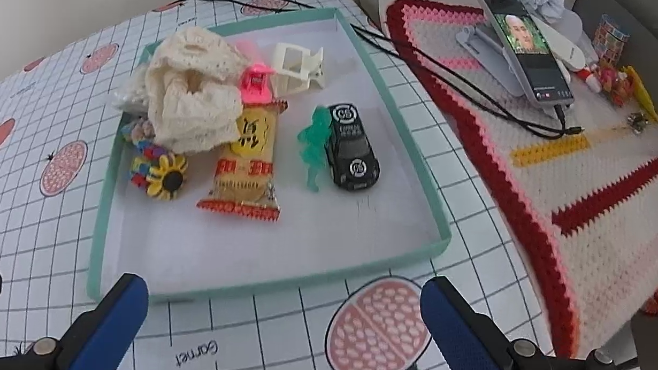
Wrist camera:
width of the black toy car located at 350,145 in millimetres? 32mm
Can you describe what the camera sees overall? A shallow white tray with a pale green rim sits on a white grid-patterned cloth printed with fruit, holding an assortment of small items. To the right is a crocheted cover in white, red and pink, with a phone and other small things on it. Black cables run between the two areas.
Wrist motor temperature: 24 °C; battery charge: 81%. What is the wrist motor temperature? 24 °C
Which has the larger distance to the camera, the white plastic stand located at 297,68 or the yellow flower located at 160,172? The white plastic stand
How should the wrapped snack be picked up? Grip it gently so that the wrapper doesn't tear and the contents aren't crushed.
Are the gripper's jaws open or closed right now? Open, with the jaws spread apart
